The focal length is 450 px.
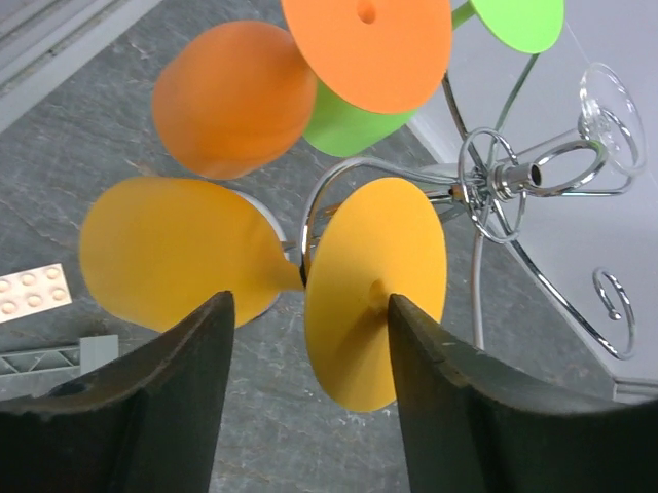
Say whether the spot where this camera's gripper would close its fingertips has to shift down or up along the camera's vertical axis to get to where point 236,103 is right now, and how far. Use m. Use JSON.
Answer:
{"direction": "up", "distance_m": 0.089}

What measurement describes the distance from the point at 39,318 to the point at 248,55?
29.4cm

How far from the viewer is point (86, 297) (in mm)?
384

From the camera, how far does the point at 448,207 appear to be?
22.4 cm

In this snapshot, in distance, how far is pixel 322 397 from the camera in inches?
20.31

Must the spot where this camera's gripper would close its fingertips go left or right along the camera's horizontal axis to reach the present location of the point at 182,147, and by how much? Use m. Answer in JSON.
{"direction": "left", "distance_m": 0.078}

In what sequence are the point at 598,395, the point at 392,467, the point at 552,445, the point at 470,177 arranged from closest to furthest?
the point at 552,445 < the point at 470,177 < the point at 392,467 < the point at 598,395

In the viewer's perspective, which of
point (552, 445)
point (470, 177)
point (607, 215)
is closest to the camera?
point (552, 445)

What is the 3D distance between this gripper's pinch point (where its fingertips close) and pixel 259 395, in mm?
356

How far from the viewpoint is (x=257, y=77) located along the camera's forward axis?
20.7cm

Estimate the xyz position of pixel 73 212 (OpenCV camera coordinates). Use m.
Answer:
(-0.227, -0.031, 0.387)

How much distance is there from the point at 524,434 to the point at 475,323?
691mm

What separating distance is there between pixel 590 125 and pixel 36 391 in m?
0.439

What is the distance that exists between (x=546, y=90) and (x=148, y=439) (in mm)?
631

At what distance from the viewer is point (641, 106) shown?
0.536 m

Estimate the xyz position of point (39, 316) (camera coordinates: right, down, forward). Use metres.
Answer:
(-0.240, 0.058, 0.359)

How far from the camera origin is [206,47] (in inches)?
8.65

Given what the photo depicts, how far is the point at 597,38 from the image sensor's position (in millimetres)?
500

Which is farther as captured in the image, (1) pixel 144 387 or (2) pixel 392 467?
(2) pixel 392 467

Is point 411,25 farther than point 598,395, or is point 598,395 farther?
point 598,395

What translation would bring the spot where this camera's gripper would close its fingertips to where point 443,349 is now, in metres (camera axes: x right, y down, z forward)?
(0.031, 0.003, -0.052)

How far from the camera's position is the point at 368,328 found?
5.42 inches

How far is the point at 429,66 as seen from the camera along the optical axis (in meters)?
0.165

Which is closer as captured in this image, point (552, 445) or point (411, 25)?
point (552, 445)

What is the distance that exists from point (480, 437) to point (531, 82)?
0.607 m

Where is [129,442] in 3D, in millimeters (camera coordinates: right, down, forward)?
(-29, 29, 64)

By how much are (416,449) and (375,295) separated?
4.7 cm
